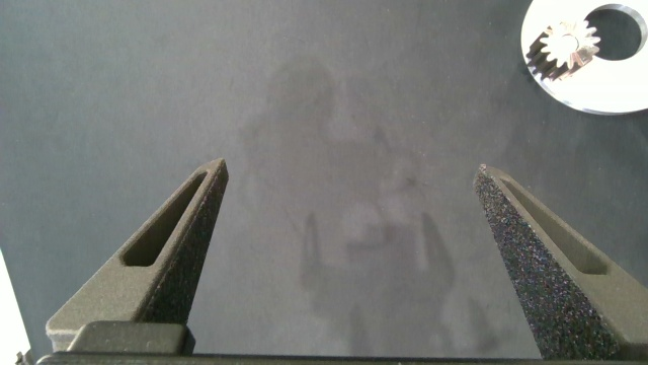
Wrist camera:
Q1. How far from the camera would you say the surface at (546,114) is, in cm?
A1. about 28.0 centimeters

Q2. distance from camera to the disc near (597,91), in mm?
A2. about 271 millimeters

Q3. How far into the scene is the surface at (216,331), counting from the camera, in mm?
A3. about 303 millimeters

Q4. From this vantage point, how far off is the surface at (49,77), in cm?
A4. about 35.4 centimeters

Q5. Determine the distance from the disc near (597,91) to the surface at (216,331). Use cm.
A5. about 39.2 centimeters

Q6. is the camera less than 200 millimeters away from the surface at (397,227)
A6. no

